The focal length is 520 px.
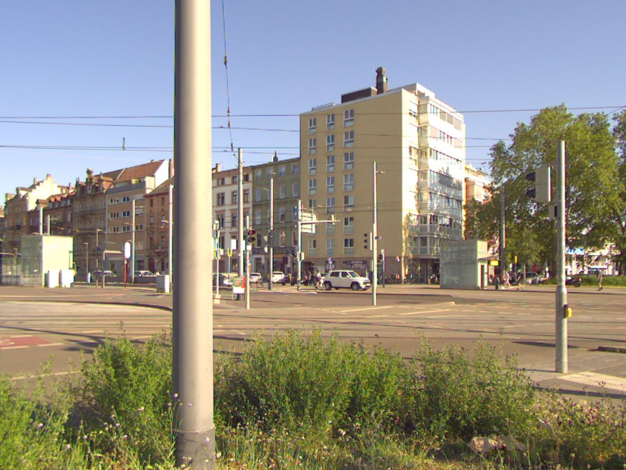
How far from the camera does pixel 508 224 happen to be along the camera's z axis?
199ft

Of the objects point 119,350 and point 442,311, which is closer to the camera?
point 119,350

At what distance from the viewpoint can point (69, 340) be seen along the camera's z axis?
10314 mm

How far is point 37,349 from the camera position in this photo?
9133 millimetres

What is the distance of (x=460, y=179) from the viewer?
265ft

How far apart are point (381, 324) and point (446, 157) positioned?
6247 centimetres

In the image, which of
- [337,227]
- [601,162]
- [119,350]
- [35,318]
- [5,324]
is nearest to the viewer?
[119,350]

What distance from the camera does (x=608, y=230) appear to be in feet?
203

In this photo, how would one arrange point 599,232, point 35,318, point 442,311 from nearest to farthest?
point 35,318, point 442,311, point 599,232

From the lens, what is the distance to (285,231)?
74.9 metres

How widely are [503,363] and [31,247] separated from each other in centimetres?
4261

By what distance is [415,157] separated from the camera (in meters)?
68.5

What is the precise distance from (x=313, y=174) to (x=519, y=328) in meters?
59.6

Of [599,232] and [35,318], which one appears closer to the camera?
[35,318]

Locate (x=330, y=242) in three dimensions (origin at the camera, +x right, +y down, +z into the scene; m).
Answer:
(2.22, 1.01, 70.23)

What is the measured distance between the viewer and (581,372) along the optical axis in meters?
8.09

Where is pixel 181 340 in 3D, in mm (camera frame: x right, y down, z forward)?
(-2742, 2104, 10544)

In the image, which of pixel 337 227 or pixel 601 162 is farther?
pixel 337 227

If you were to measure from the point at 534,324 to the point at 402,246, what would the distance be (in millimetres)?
50514

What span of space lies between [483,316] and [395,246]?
47831 millimetres

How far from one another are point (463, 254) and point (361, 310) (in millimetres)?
31424

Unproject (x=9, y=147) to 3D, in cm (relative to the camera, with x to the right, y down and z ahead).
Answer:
(-1176, -326, 1935)

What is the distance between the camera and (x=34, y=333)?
11.2 metres
